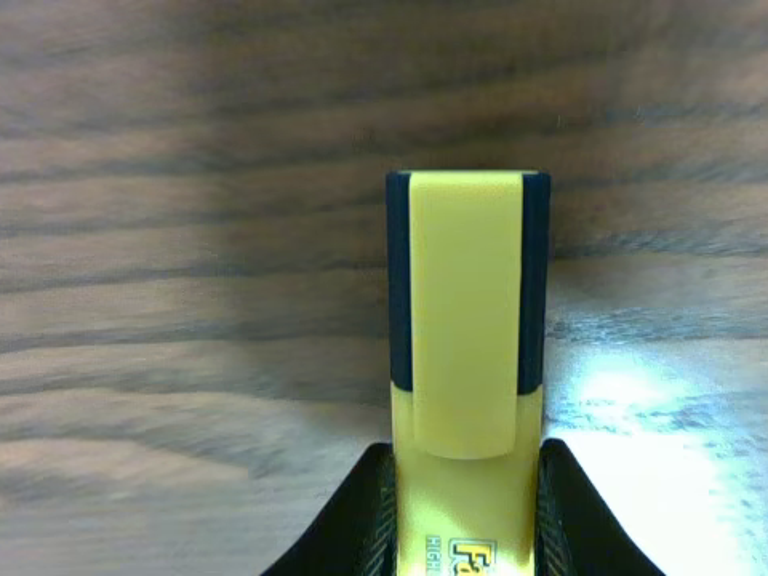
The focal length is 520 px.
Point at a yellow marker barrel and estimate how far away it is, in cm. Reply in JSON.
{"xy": [469, 216], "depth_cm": 7.1}
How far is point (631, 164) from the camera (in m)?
0.087
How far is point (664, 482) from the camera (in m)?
0.105
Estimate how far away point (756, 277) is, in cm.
9.2
